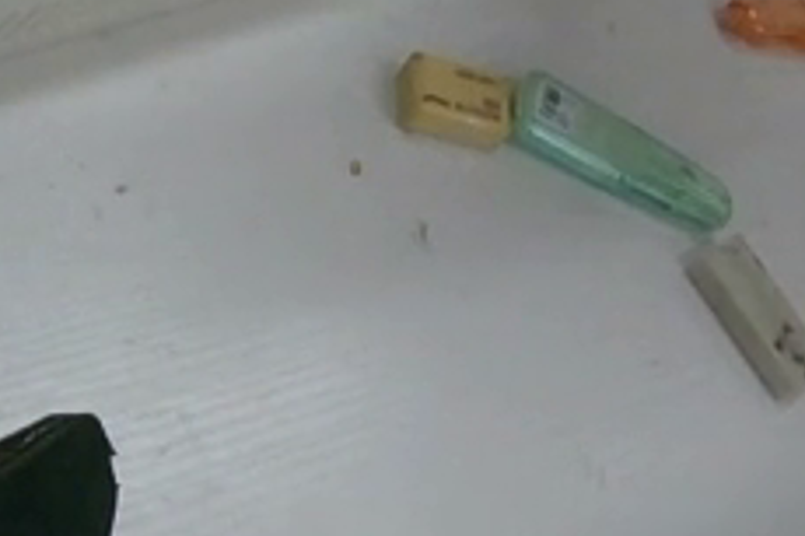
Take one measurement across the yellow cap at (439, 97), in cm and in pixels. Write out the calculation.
Actual size ≈ 3.7 cm
Endpoints: (396, 87), (512, 116)
Apparent size = √((512 − 396)² + (116 − 87)²) = 120 px
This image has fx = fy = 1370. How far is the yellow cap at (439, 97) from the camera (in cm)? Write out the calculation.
Depth = focal length × actual size / apparent size = 1370 × 3.7 / 120 = 42.2 cm
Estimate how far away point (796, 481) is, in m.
0.438
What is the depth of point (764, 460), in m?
0.434
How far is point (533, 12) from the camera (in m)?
0.471
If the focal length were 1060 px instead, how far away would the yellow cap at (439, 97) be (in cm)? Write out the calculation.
Depth = focal length × actual size / apparent size = 1060 × 3.7 / 120 = 32.7 cm
